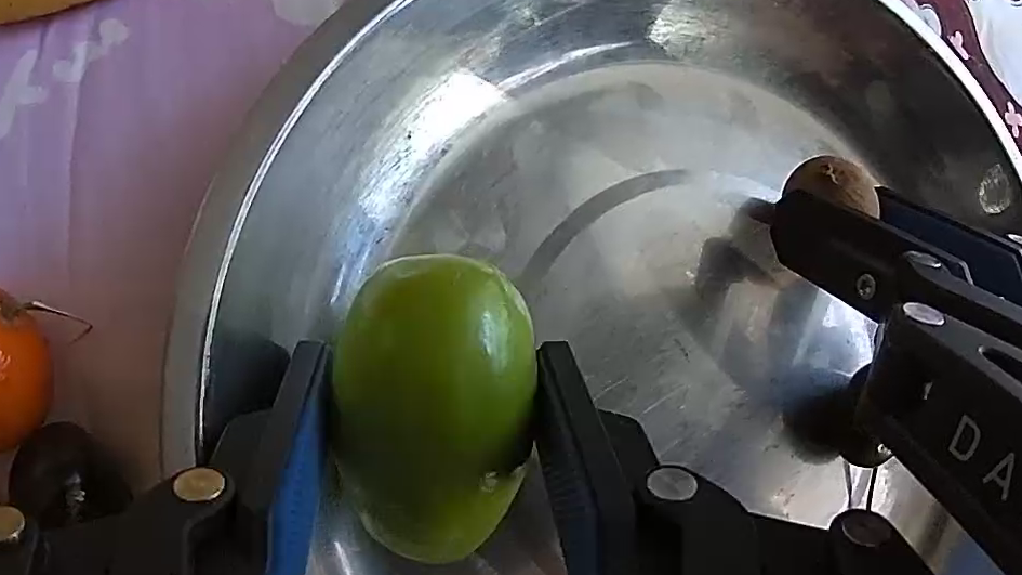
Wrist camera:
The distance separating the cloth at (83, 118) and the steel bowl at (387, 141) is roughly 3 inches.
Depth-wise, of the green fruit and the steel bowl, the nearer is the green fruit.
The range from the camera to the cloth is 6 inches.
